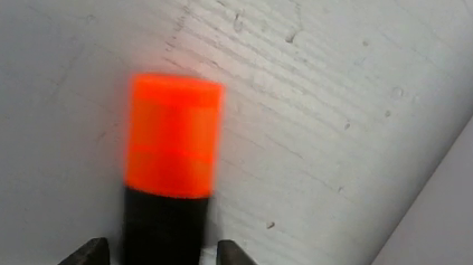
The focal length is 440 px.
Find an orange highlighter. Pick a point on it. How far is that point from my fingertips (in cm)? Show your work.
Where the fingertips would meet: pixel (161, 248), depth ≈ 14.9 cm
Orange highlighter: pixel (174, 128), depth ≈ 12.3 cm
Ahead = object depth - fingertip depth = 12.3 - 14.9 = -2.6 cm
Right of the fingertips ≈ 0.5 cm
Down from the fingertips ≈ -3.7 cm
Total distance = √(ahead² + right² + down²) = √((-2.6)² + 0.5² + (-3.7)²) = 4.5 cm
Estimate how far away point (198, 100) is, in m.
0.121
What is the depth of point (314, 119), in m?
0.142
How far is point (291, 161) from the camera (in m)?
0.147
